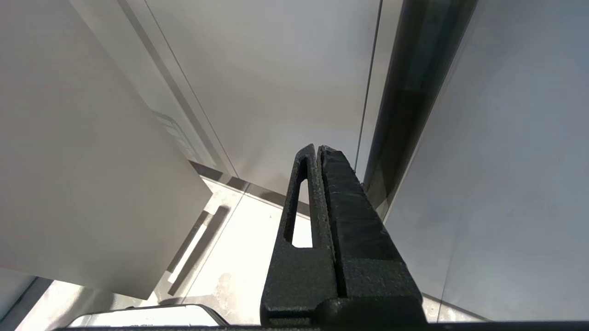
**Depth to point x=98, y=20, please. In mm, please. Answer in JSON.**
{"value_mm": 455}

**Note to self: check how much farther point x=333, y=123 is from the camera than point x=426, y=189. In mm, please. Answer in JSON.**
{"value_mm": 103}

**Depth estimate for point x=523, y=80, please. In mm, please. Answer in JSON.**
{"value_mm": 185}

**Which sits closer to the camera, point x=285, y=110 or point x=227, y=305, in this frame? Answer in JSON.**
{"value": "point x=285, y=110"}

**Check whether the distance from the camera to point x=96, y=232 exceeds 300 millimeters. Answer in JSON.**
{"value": true}

